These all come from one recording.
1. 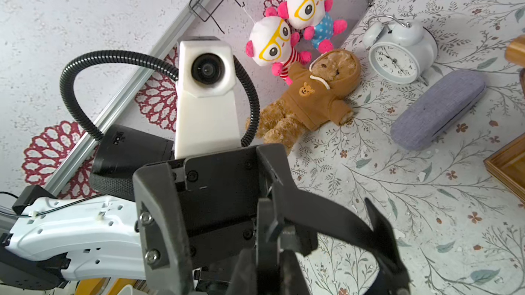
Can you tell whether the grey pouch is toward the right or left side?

right

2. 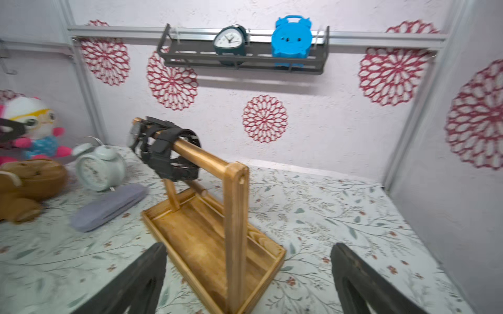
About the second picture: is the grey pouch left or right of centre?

left

